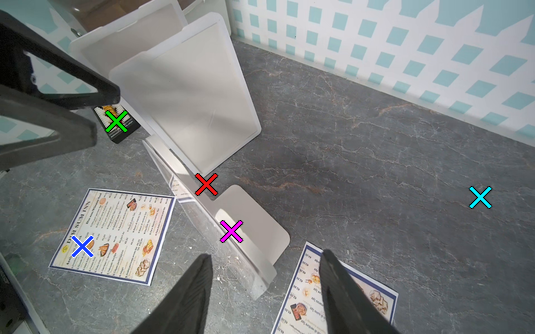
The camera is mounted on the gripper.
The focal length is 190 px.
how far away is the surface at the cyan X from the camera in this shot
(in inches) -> 12.9 inches
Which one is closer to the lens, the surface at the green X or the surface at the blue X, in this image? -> The surface at the blue X
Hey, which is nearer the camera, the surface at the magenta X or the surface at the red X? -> The surface at the magenta X
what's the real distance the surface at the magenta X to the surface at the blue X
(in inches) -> 15.8 inches
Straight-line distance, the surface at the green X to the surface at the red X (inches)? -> 11.0 inches
